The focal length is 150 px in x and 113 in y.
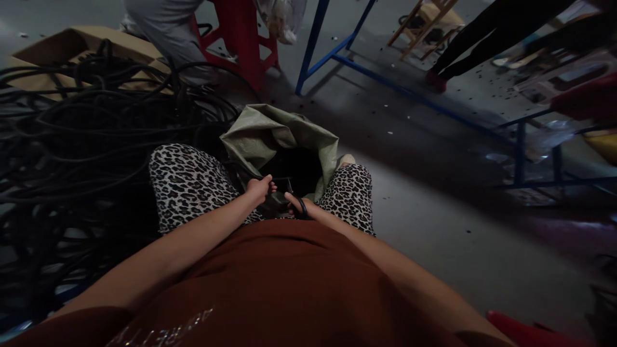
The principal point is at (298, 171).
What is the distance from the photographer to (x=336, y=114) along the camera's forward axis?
3.365ft

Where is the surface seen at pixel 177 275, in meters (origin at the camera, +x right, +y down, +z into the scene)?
(-0.146, 0.166, 0.184)

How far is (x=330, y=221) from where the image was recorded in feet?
1.13

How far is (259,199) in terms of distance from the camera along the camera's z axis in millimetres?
375

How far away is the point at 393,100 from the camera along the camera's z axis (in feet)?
3.87

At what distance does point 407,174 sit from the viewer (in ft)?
3.52

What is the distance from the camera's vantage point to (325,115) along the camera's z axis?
3.271 ft

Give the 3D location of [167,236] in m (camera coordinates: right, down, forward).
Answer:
(-0.187, 0.124, 0.219)

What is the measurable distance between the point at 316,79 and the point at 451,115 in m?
1.20

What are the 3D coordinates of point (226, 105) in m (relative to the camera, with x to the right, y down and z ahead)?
(-0.404, -0.498, 0.858)

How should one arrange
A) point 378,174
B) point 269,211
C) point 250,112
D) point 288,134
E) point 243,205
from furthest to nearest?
point 378,174, point 269,211, point 288,134, point 250,112, point 243,205

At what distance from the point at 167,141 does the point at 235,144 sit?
0.935ft

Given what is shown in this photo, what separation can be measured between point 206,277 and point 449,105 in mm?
2029

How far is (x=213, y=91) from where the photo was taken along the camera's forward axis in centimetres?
87.0

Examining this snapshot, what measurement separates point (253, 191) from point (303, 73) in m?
0.96

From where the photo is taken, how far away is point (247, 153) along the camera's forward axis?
1.819ft

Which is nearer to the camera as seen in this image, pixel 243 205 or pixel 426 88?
pixel 243 205

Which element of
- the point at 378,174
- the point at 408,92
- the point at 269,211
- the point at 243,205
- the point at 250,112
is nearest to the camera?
the point at 243,205

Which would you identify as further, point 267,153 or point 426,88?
point 426,88

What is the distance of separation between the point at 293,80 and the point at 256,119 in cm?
88.9

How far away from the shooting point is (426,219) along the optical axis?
2.963 feet

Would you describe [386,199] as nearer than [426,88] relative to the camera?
Yes

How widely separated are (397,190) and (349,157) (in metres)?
0.45
